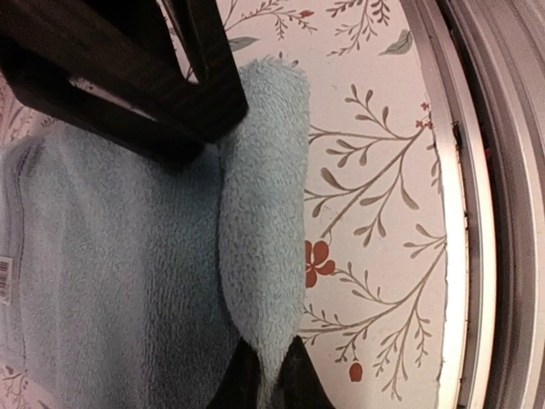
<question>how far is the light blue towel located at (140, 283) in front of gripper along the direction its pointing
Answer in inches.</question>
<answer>The approach-axis offset between the TCP and the light blue towel located at (140, 283) is 0.8 inches.</answer>
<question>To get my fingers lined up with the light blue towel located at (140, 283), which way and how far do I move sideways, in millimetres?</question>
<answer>Laterally, the light blue towel located at (140, 283) lies away from the gripper tips by 54 millimetres left.</answer>
